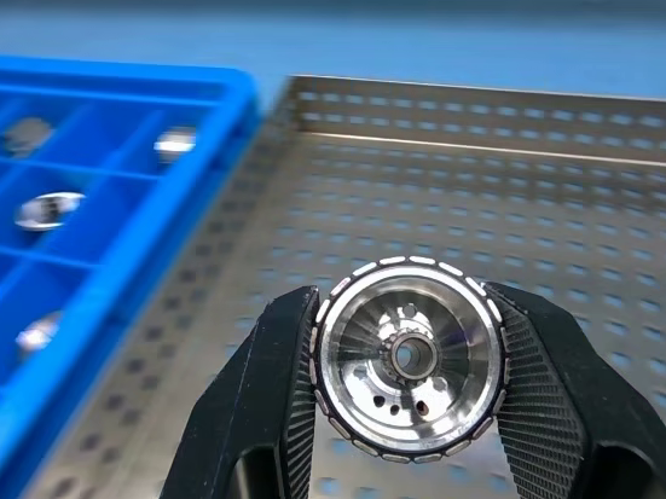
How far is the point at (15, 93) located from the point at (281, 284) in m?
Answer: 0.248 metres
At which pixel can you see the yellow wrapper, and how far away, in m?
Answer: no yellow wrapper in view
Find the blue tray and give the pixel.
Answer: (36, 215)
